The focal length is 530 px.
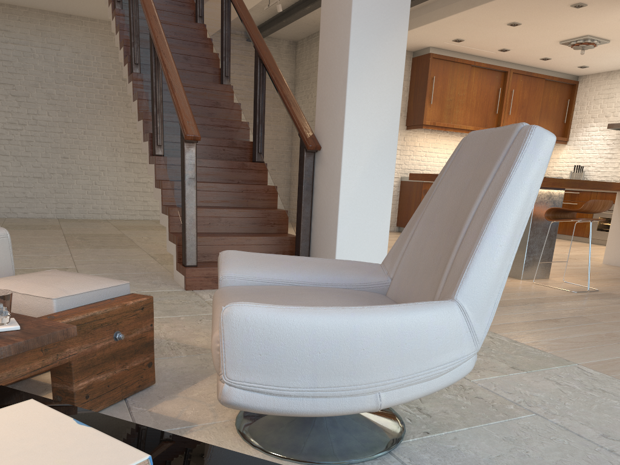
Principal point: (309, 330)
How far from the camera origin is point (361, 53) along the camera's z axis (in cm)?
347

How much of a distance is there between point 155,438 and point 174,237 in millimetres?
3183

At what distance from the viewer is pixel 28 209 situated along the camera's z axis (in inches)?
313

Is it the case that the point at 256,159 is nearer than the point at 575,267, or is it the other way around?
the point at 256,159

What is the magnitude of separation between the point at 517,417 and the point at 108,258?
4067 mm

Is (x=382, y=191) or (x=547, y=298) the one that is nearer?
(x=382, y=191)

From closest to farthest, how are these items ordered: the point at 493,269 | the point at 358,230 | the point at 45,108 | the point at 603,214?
the point at 493,269, the point at 358,230, the point at 45,108, the point at 603,214

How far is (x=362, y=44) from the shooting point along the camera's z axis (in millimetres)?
3460

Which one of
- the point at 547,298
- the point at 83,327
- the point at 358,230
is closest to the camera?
the point at 83,327

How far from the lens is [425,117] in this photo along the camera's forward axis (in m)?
8.25

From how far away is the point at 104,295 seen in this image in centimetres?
188

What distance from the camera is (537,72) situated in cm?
901

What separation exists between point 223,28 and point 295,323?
16.9 ft

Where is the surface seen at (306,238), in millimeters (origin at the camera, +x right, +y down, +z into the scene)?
(-31, -716, 4106)

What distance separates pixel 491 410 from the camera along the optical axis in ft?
6.60

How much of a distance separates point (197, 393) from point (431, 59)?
775cm

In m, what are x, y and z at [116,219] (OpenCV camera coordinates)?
(-3.13, -1.80, 8.53)

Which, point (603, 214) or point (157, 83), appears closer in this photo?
point (157, 83)

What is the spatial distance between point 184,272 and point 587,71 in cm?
870

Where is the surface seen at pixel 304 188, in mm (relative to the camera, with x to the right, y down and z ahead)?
(-39, -1075, 3987)

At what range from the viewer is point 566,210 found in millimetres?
4509

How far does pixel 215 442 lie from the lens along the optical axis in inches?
65.3

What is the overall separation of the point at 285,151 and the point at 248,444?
3.20 metres
